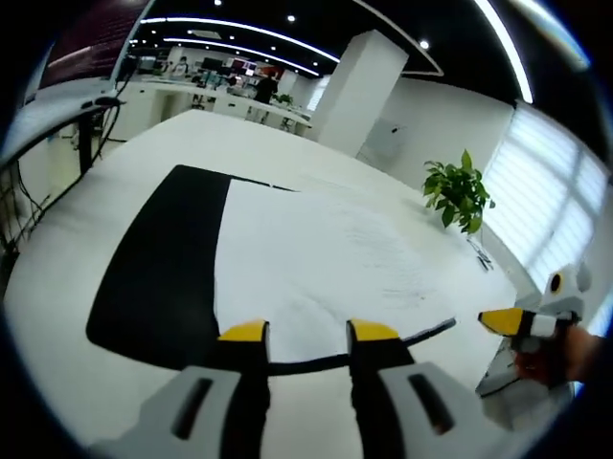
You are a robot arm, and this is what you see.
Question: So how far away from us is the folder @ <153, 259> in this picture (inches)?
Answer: 5.8

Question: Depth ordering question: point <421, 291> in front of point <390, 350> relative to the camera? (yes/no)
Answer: No

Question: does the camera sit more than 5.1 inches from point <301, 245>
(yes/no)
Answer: Yes

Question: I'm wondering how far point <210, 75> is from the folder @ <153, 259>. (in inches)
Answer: 225.2

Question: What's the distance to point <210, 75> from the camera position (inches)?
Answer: 139.3

